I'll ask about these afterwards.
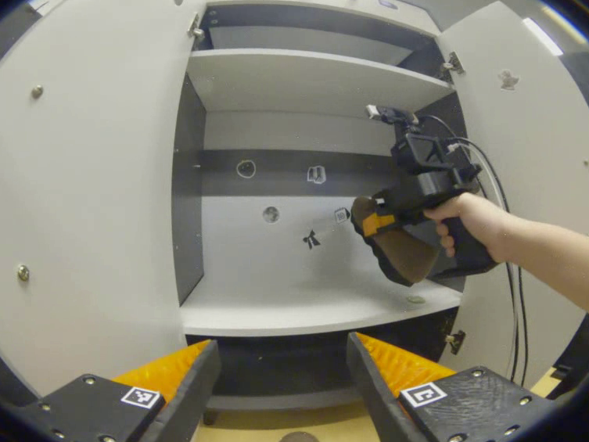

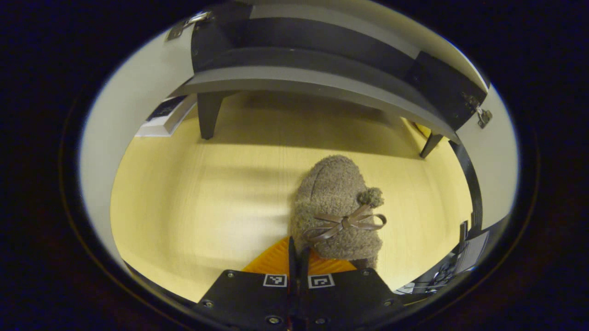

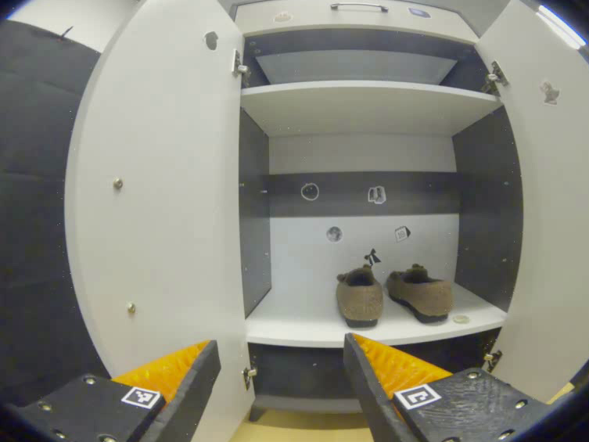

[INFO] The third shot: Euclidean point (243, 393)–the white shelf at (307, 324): 7.7 inches
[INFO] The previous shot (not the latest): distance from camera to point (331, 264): 3.3 inches
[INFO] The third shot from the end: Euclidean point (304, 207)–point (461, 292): 14.4 inches
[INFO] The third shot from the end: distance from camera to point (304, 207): 20.5 inches
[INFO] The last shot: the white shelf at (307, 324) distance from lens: 16.8 inches
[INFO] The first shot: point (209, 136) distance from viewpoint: 19.4 inches
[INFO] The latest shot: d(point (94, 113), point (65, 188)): 2.4 inches
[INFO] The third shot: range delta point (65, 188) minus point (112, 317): -1.0 inches
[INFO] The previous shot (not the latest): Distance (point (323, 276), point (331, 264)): 0.8 inches
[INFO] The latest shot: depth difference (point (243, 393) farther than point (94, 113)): 9.4 inches
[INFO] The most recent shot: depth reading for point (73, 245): 4.1 inches
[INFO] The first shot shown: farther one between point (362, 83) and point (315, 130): point (315, 130)
